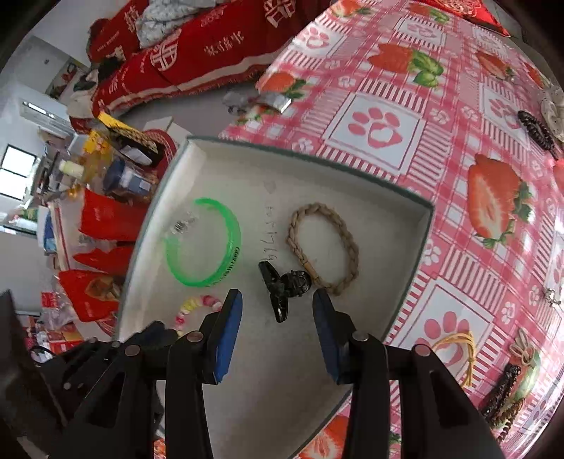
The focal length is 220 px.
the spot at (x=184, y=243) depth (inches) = 7.6
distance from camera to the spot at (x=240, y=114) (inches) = 8.3
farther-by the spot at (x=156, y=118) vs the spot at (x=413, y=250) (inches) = 42.2
